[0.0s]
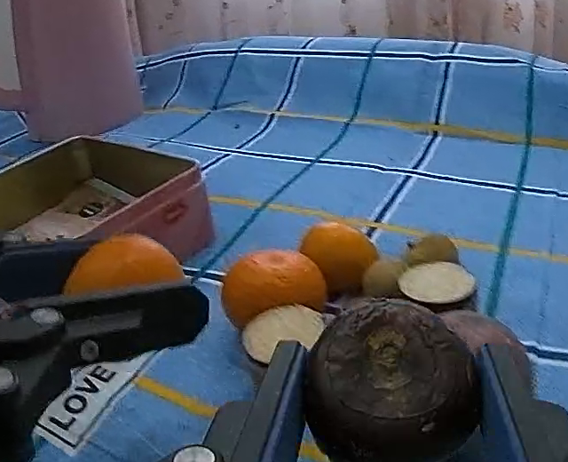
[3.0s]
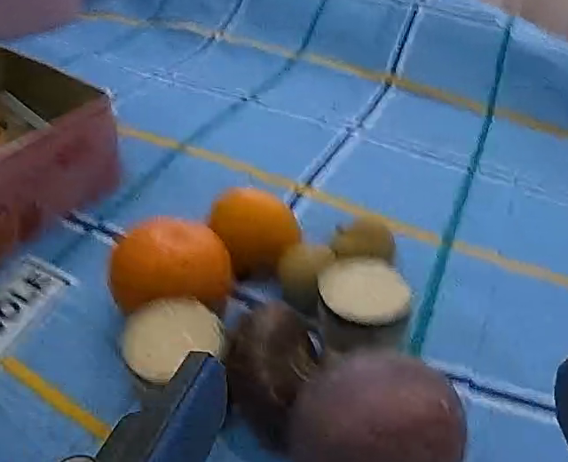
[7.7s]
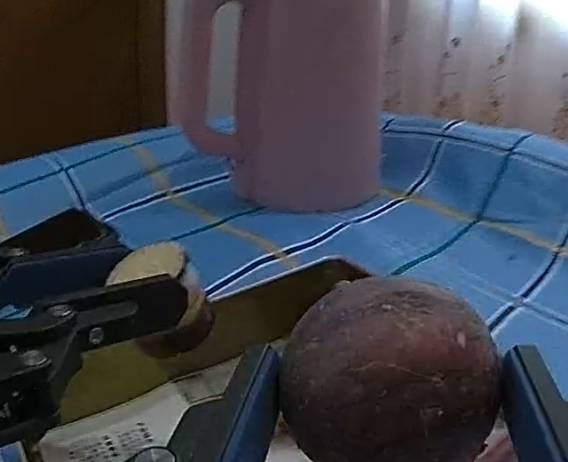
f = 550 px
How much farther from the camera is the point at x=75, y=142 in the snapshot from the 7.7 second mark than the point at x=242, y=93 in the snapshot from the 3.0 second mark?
72.8 cm.

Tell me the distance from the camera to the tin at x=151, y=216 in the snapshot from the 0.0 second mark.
28.7 cm.

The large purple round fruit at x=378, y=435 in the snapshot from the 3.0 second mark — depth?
12.5 cm.

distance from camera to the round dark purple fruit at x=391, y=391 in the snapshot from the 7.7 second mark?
9.6 cm.

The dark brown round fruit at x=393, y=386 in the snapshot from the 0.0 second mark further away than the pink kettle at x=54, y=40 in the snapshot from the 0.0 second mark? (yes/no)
No.

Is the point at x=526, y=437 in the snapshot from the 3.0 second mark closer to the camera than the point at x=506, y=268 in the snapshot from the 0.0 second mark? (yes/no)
Yes.

